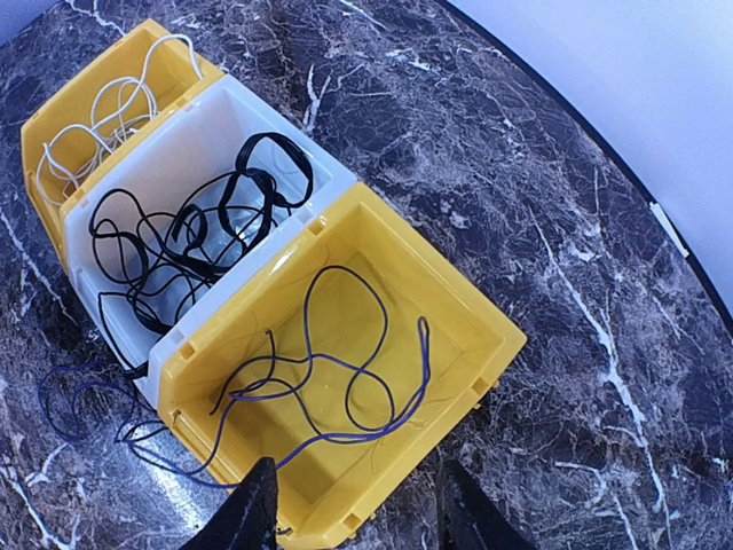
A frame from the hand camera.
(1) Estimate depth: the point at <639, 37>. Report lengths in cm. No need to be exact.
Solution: 22 centimeters
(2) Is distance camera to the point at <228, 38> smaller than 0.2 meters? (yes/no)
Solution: no
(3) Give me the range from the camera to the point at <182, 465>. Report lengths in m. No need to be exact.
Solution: 0.23 meters
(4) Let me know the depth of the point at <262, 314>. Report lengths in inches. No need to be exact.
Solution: 8 inches
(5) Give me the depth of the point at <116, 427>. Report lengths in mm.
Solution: 238 millimeters
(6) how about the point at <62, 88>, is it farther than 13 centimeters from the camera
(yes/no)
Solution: yes
